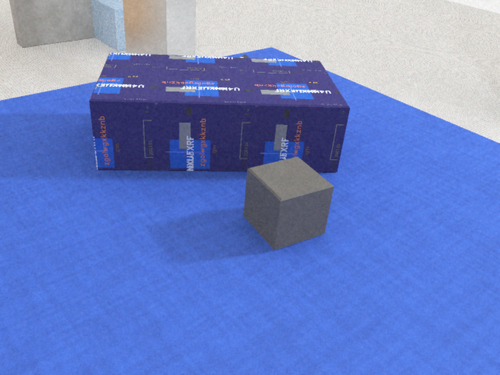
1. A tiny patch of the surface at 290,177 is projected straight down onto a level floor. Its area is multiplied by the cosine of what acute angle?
Roughly 0°.
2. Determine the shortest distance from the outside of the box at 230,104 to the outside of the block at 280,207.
Roughly 32 mm.
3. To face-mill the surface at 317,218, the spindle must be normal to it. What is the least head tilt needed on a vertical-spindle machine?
Roughly 90°.
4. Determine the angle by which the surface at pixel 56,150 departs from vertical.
Roughly 90°.
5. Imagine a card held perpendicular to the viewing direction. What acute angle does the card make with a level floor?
Roughly 57°.
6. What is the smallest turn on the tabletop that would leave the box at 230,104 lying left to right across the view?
Roughly 6°.
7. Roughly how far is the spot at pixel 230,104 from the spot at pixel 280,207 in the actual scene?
Roughly 75 mm.
